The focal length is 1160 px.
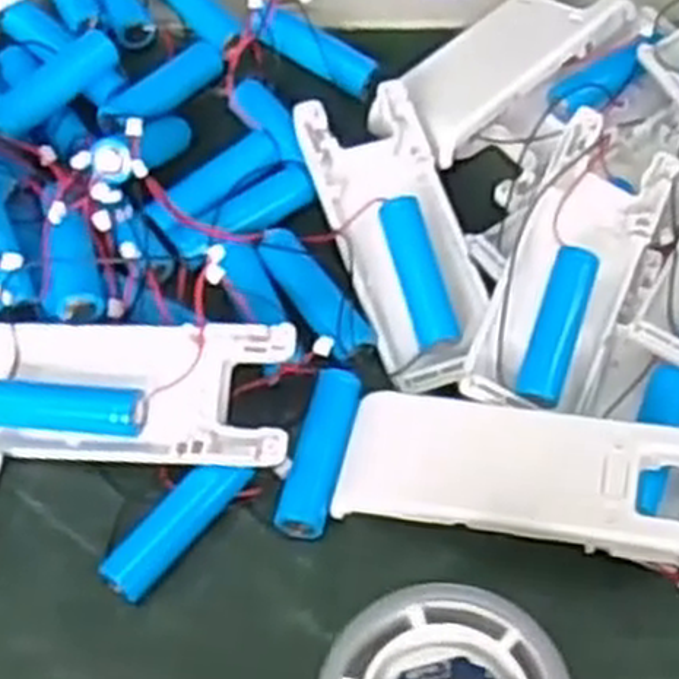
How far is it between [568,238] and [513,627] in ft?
0.48

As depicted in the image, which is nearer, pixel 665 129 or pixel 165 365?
pixel 165 365

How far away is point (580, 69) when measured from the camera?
0.41 m

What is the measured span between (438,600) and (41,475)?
131mm

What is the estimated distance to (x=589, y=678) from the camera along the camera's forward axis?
1.031ft

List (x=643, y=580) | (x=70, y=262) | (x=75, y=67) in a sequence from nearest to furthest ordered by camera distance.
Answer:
1. (x=643, y=580)
2. (x=70, y=262)
3. (x=75, y=67)

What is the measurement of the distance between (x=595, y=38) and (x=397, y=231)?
0.12m

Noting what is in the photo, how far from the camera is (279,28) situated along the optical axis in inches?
16.17

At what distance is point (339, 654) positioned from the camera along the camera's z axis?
27.0 centimetres

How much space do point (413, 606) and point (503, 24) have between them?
231 mm

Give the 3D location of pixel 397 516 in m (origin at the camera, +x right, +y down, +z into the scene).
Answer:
(0.017, 0.050, 0.327)

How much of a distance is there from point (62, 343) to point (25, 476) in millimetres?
40

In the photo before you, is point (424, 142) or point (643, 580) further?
point (424, 142)

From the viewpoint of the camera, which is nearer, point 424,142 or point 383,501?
point 383,501

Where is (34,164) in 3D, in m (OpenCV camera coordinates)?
(-0.098, -0.056, 0.378)

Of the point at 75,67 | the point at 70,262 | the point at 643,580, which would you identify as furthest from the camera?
the point at 75,67

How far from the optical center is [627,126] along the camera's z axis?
1.335 ft

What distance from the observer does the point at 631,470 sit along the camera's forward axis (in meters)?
0.32

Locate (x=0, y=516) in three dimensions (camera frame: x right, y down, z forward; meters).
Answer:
(-0.097, 0.051, 0.337)

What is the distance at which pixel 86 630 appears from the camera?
32.3cm

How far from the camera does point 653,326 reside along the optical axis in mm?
348

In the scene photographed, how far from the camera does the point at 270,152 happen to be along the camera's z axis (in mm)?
396

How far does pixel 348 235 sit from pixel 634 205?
0.09 meters
